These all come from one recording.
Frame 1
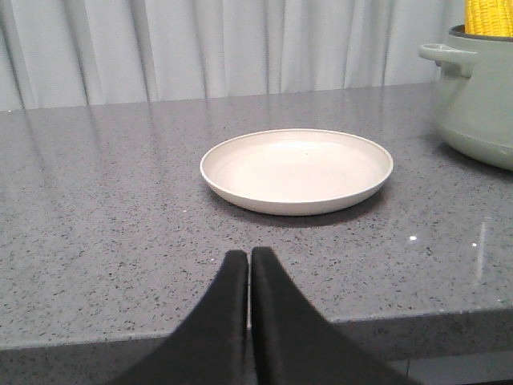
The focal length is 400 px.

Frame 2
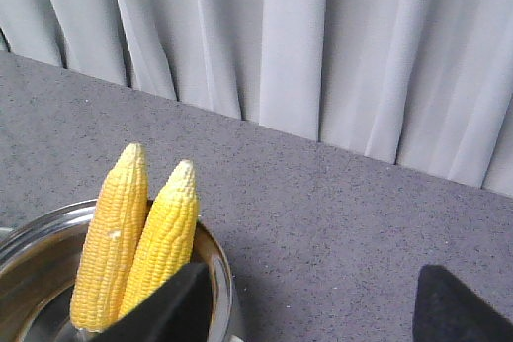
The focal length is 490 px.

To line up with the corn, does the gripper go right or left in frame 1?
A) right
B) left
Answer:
A)
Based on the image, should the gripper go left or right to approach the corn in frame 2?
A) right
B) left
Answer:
B)
